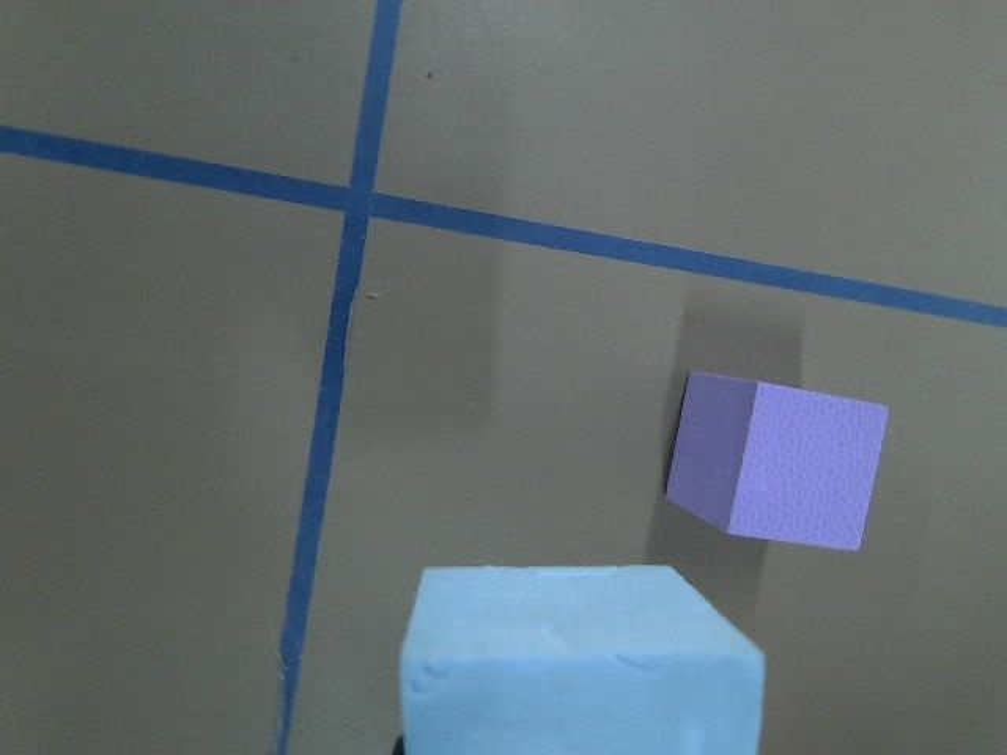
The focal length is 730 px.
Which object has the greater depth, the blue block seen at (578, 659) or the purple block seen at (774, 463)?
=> The purple block
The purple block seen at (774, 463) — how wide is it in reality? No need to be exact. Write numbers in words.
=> Eight centimetres
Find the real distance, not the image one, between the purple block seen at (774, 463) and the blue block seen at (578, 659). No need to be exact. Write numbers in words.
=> Nineteen centimetres
